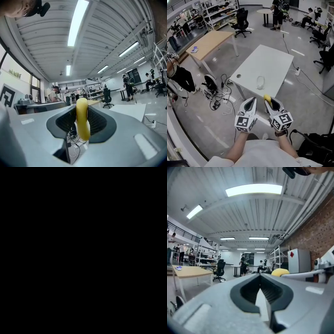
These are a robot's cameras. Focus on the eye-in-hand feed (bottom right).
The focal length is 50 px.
the surface at <281, 259> to the surface at <281, 248> dist (metres): 1.21
the surface at <225, 227> distance from viewpoint (metres): 2.54
depth to the surface at <281, 248> (metres): 2.29
further back: the surface at <303, 232> or the surface at <246, 254>: surface at <246, 254>
